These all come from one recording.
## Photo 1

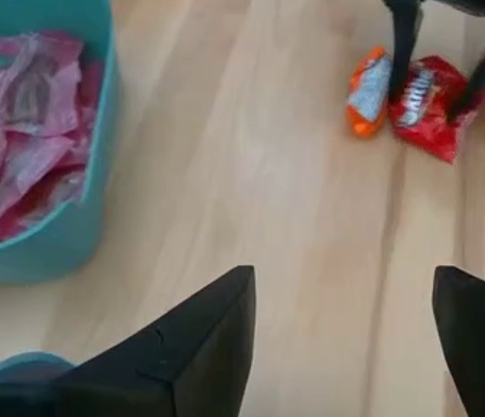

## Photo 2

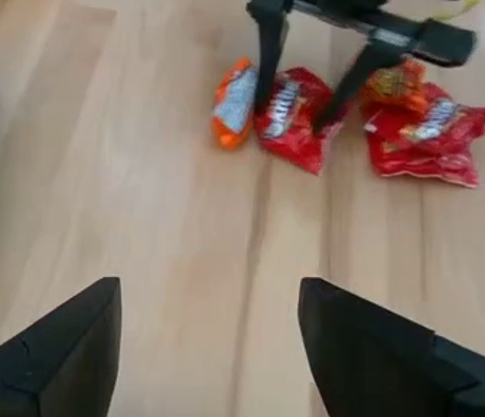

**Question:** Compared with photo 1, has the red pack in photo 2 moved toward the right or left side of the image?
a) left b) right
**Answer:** a)

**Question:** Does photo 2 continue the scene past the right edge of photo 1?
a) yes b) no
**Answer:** a)

